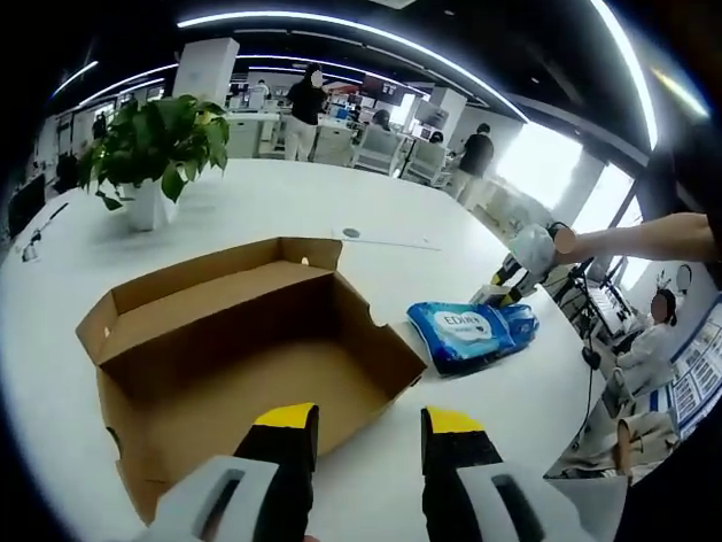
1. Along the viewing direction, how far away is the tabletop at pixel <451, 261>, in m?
0.591 m
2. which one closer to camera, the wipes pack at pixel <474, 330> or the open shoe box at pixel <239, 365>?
the open shoe box
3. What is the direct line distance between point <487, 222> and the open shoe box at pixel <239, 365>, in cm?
428.6 cm
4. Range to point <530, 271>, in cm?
33.5 cm
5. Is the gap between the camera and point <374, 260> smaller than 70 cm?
yes
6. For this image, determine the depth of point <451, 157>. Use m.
2.907 m
